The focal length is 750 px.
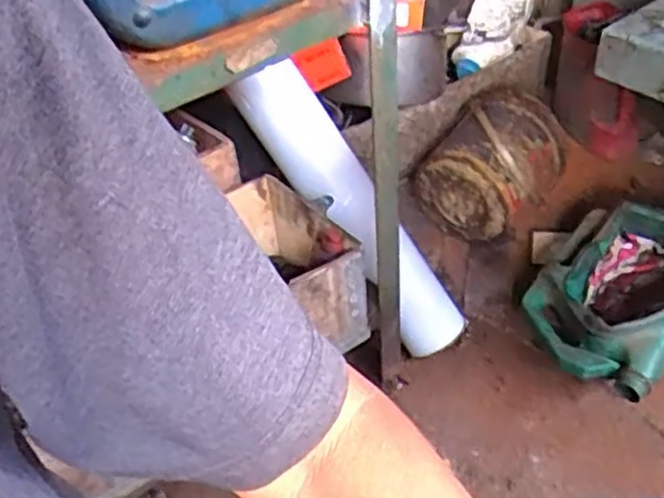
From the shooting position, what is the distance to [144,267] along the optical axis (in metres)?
0.253

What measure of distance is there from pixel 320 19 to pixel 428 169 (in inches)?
21.59

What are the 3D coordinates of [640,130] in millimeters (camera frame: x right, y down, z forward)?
(586, -227, 1395)

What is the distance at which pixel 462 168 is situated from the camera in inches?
45.92

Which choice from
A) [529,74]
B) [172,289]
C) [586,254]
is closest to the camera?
[172,289]

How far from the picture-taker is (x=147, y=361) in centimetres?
26.4

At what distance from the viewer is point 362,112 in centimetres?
121.9

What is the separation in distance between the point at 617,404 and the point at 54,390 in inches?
35.19

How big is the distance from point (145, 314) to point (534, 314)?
87.3 centimetres

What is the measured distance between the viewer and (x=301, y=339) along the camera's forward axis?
0.302m

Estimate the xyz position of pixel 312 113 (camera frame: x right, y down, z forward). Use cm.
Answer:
(-2.6, -18.3, 102.7)

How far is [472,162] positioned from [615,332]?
35.4cm

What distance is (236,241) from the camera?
11.73 inches

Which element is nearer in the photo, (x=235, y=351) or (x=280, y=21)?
(x=235, y=351)

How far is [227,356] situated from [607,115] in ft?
4.355

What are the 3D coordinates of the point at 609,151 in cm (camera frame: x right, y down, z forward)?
(54.7, -19.3, 145.0)

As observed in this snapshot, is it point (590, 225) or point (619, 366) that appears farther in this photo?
point (590, 225)

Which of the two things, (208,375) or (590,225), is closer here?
(208,375)

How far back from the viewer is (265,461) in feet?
0.983

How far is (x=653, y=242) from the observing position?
1.110 m

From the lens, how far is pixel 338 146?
1.041 metres

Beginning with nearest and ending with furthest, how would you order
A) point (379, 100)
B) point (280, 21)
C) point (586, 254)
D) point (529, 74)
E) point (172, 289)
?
point (172, 289) → point (280, 21) → point (379, 100) → point (586, 254) → point (529, 74)

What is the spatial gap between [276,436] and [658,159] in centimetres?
130.5
